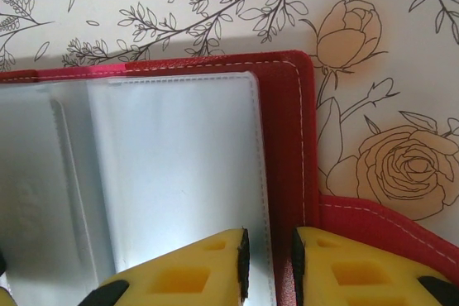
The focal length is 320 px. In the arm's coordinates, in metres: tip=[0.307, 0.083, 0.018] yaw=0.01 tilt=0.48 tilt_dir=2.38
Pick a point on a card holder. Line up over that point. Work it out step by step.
Card holder: at (150, 161)
Going straight down, the gripper lands at: (271, 242)
Offset right in the image ~ -0.039 m
Offset up in the image ~ 0.022 m
Image right, in the arm's axes = (cos(yaw), sin(yaw)) = (cos(0.01), sin(0.01)) = (1.000, 0.010)
Image up, in the arm's axes = (-sin(yaw), cos(yaw)) = (-0.010, 1.000)
Move = offset right * image right + offset up * image up = -0.039 * (1.000, 0.010) + 0.022 * (-0.010, 1.000) = (-0.039, 0.022) m
Target = tip + move = (0.307, 0.083) + (-0.039, 0.022) = (0.268, 0.105) m
Length of the move = sqrt((-0.039)**2 + 0.022**2) = 0.045 m
Lined up already (within 0.02 m)? 0.045 >= 0.02, so no
